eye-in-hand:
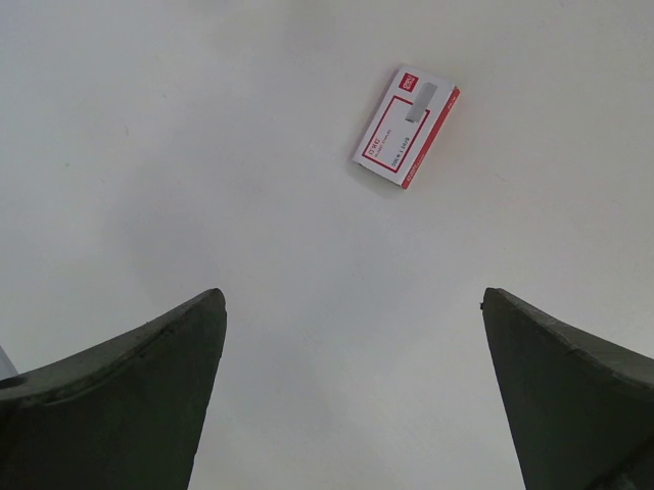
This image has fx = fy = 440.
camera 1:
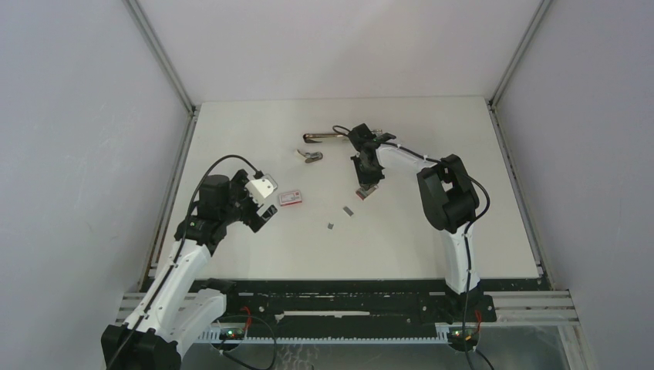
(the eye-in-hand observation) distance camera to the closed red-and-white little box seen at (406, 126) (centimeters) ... 28
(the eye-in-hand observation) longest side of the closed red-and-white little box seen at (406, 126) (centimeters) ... 7
